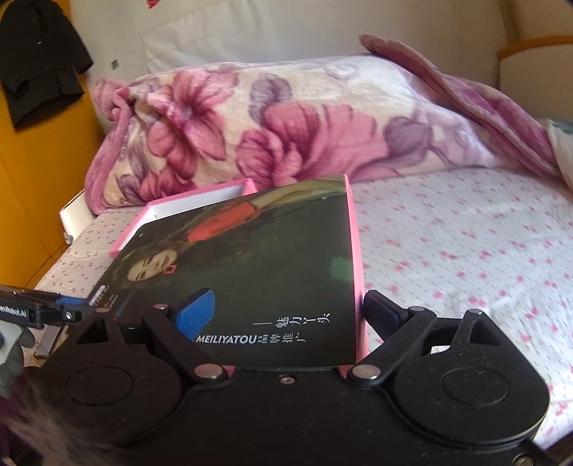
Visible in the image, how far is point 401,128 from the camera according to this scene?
55.1cm

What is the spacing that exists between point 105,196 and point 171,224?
0.89 m

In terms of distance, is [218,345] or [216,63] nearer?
[218,345]

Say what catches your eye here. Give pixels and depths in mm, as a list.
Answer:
- dotted bedsheet (465, 257): 365 mm
- floral blanket (286, 128): 610 mm

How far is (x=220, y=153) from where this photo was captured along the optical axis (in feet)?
2.21

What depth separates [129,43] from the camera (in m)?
1.07

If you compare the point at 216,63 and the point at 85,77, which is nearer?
the point at 216,63

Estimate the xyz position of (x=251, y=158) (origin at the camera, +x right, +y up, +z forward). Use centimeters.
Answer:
(-9.3, 18.5, 65.3)

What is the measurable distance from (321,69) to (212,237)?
0.66 m

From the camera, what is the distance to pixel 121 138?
0.85m

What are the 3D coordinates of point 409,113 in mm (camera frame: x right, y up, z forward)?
(288, 282, 543)

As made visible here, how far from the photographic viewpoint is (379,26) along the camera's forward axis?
3.058 feet

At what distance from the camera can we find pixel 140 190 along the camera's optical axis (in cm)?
82.3

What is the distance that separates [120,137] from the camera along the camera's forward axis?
84.2cm

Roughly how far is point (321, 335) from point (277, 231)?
0.09 metres

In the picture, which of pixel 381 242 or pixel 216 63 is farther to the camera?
pixel 216 63

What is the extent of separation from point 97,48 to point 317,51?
1403mm

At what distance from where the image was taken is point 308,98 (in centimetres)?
60.8
